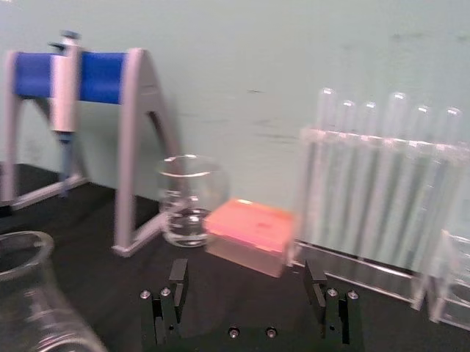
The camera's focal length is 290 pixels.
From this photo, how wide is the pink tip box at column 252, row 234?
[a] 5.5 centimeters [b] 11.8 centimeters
[b] 11.8 centimeters

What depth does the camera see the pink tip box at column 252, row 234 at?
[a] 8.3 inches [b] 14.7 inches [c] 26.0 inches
[b] 14.7 inches

